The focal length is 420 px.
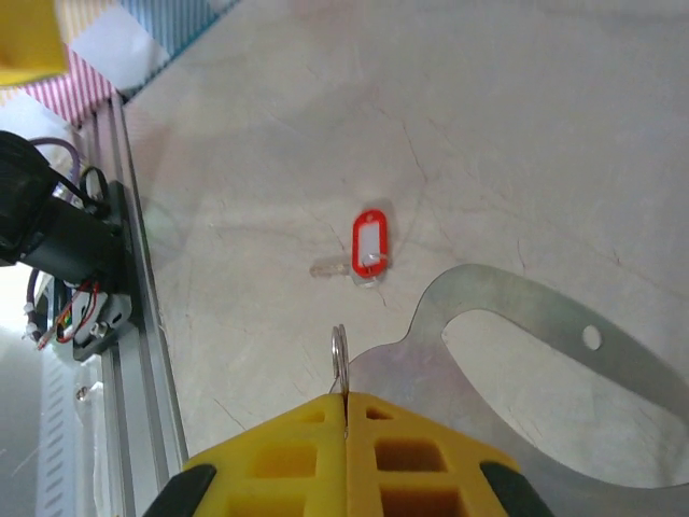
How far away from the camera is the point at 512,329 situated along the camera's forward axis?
20.1 cm

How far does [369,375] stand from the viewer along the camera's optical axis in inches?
8.84

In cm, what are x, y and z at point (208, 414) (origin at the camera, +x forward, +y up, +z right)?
(26.5, -9.7, -8.3)

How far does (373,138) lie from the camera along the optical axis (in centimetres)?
30.4

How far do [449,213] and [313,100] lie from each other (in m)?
0.179

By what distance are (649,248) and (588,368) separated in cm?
6.2

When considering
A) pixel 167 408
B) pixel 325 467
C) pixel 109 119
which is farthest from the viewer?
pixel 109 119

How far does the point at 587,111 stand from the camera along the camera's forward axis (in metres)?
0.233

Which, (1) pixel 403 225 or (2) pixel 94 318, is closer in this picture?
(1) pixel 403 225

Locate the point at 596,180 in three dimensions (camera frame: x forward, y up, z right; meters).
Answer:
(0.213, 0.040, 0.131)

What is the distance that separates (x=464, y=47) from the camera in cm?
30.0

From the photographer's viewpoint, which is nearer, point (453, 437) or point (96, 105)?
point (453, 437)

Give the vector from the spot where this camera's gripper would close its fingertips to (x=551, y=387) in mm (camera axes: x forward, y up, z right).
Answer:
(90, -20, 91)

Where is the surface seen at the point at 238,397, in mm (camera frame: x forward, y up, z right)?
(260, -85, -62)

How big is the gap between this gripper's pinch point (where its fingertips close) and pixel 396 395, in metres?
0.128

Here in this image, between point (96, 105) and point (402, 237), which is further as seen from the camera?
point (96, 105)

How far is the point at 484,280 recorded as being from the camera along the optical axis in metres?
0.218

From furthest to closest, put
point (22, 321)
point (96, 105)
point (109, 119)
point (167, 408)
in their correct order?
1. point (96, 105)
2. point (109, 119)
3. point (22, 321)
4. point (167, 408)

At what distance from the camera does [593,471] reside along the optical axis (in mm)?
163

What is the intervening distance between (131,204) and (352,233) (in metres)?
0.273

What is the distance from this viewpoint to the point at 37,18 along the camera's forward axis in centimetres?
9.6

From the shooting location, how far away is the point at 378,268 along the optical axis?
0.813 feet

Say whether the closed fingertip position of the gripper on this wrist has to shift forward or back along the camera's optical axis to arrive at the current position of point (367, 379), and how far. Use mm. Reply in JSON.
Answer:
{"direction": "forward", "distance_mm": 131}

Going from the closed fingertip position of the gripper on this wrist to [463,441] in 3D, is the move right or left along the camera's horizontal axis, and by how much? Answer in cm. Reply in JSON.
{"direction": "right", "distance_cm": 1.9}

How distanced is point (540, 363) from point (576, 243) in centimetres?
6.1

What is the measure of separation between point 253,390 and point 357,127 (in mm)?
200

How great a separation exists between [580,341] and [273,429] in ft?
0.528
